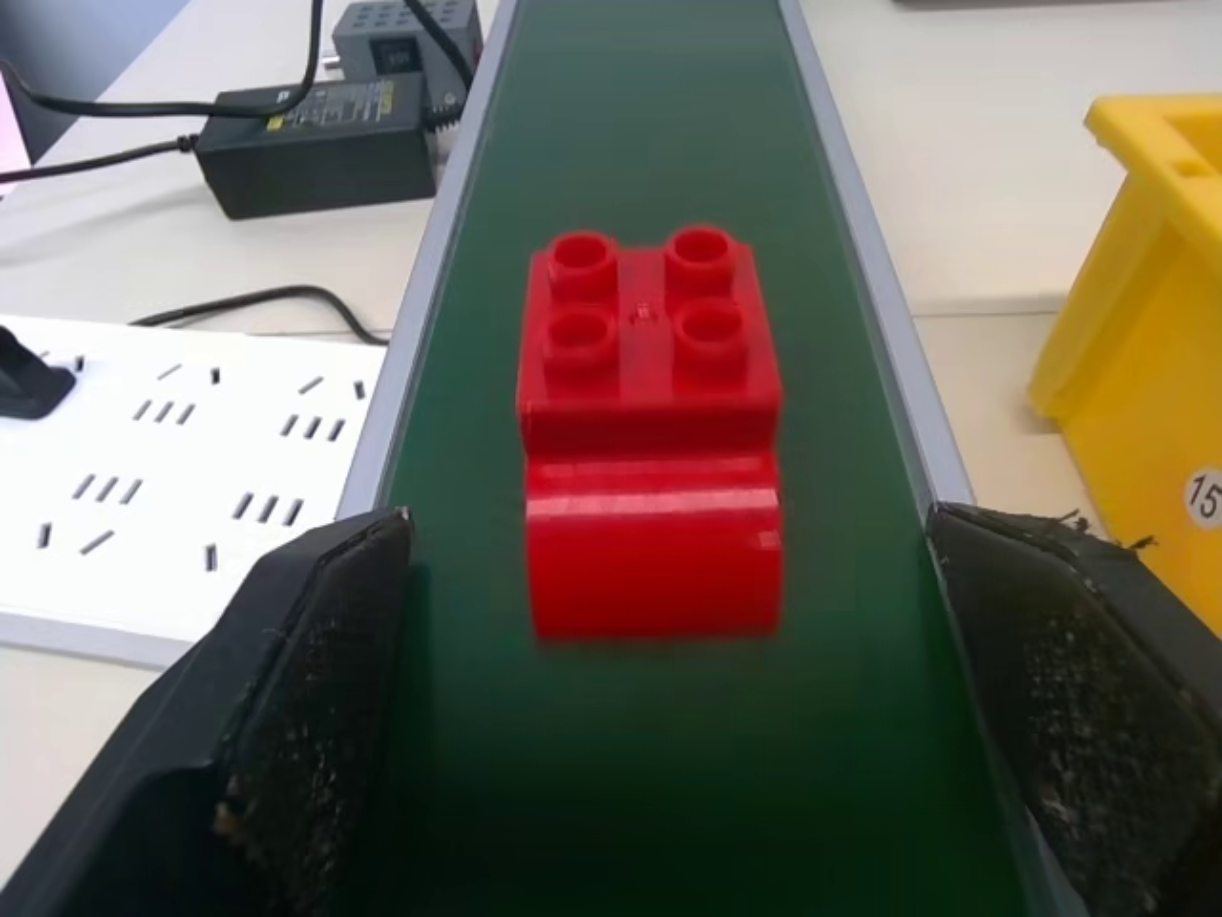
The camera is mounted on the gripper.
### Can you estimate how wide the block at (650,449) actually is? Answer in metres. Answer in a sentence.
The width of the block at (650,449) is 0.032 metres.

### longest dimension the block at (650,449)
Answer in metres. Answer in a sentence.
The longest visible dimension of the block at (650,449) is 0.055 metres.

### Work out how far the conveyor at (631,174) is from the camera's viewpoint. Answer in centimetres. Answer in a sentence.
The camera is separated from the conveyor at (631,174) by 17.6 centimetres.

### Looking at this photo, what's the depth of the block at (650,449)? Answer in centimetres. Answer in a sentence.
From the viewpoint of this photo, the block at (650,449) is 9.7 centimetres away.

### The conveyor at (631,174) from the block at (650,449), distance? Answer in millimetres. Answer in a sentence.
Measured point to point, the conveyor at (631,174) and the block at (650,449) are 103 millimetres apart.

